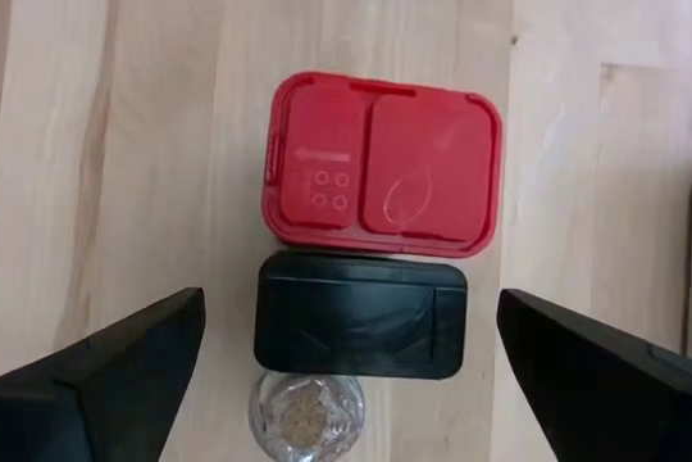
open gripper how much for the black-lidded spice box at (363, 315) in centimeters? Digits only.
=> 3.1
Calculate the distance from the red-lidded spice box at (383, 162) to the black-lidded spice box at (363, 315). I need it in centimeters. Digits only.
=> 4.1
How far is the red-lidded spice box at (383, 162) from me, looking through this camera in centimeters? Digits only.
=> 11.3
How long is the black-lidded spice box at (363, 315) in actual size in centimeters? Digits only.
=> 5.6
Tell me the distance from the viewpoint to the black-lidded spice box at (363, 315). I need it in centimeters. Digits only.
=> 11.0
